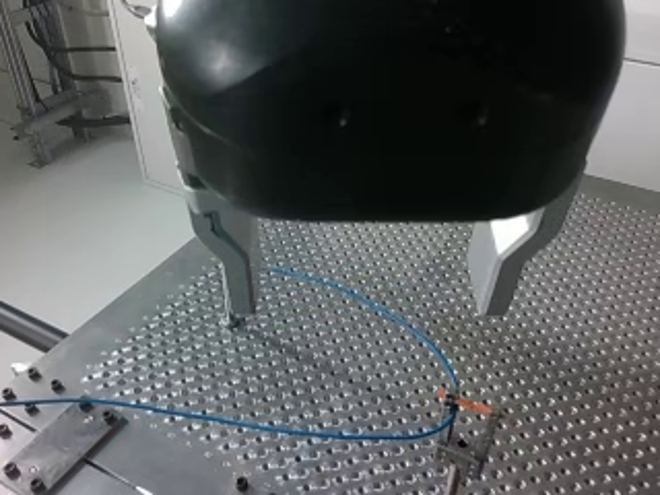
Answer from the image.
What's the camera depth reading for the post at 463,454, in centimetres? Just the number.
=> 40.7
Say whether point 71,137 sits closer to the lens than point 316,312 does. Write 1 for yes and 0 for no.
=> 0
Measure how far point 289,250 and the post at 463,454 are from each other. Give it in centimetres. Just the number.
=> 40.9
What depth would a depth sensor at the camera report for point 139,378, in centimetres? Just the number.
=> 60.0
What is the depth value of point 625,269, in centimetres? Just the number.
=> 75.7
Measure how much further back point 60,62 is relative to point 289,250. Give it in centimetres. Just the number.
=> 144.3
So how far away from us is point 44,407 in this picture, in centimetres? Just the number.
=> 56.9
